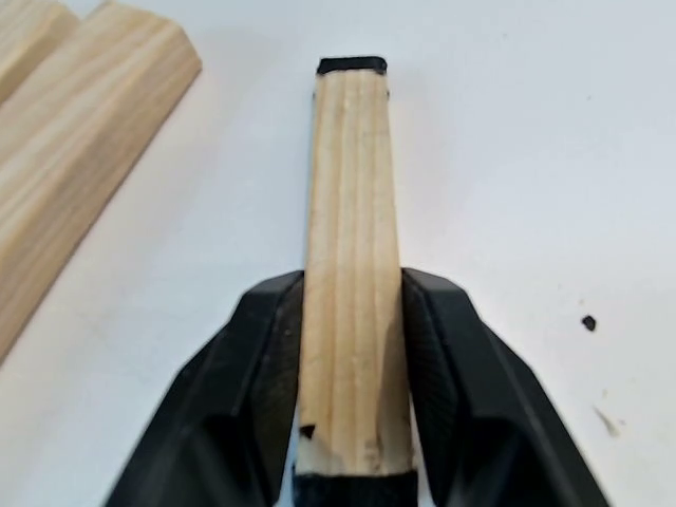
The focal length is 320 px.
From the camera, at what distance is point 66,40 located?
131 millimetres

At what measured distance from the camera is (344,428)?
2.97 inches

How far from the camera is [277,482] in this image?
2.56 inches

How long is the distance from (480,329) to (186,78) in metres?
0.151

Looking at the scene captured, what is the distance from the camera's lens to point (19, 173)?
0.337 ft

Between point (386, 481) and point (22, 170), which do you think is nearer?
point (386, 481)

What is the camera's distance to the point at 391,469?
7.2cm

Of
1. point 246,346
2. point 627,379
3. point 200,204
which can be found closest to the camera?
point 246,346

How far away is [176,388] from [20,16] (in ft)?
0.647

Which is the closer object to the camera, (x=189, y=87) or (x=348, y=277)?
(x=348, y=277)

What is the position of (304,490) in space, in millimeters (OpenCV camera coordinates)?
(-8, 49, 71)

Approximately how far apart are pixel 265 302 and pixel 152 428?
1.18 inches

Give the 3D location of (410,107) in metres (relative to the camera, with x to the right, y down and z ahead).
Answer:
(0.026, -0.063, 0.126)

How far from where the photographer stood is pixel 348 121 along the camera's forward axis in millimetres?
117

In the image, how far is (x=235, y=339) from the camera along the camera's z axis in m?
0.064

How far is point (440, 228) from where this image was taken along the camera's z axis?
0.348 feet

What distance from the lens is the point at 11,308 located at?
9.8cm

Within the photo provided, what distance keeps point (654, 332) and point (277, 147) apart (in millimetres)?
136

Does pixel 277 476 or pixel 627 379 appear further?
pixel 627 379

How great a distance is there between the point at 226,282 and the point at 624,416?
11.9cm

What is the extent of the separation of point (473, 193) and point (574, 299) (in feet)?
0.147

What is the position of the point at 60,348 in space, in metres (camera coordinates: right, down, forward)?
(-0.088, 0.025, 0.099)

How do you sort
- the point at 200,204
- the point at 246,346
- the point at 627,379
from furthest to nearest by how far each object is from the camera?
the point at 200,204 > the point at 627,379 > the point at 246,346
